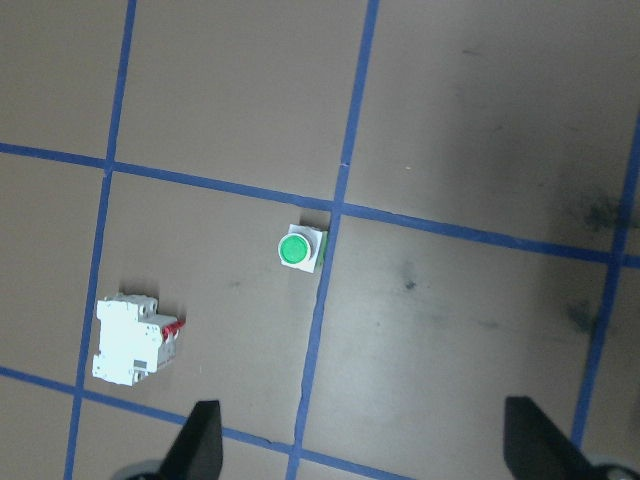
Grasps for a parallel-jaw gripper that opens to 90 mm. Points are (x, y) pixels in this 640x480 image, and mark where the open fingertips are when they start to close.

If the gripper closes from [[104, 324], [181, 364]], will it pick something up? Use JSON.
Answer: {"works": true}

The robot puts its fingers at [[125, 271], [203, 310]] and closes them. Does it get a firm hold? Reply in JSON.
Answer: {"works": false, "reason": "misses"}

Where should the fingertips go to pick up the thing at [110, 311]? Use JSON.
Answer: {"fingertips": [[138, 290], [148, 380]]}

